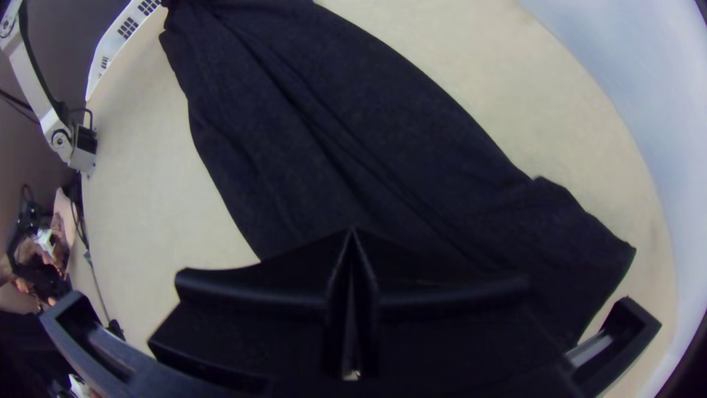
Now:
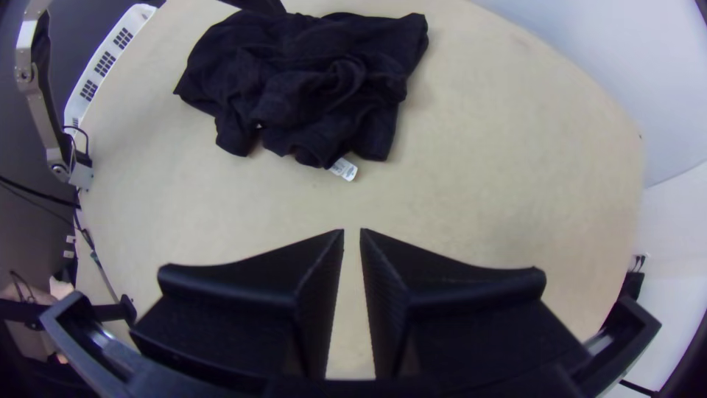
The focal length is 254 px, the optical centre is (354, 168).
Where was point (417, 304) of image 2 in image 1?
on the gripper
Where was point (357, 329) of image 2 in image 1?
out of view
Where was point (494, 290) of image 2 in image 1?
on the gripper
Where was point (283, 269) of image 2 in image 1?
on the gripper
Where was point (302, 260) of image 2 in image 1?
on the gripper
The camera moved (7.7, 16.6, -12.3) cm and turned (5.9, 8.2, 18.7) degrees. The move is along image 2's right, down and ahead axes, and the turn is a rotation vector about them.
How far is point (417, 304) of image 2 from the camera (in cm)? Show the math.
Same point in image 1: it moves with the camera, so can't triangulate
Depth ≈ 3.8 cm
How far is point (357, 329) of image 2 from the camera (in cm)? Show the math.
Same point in image 1: out of view, so can't triangulate
Depth ≈ 21.5 cm
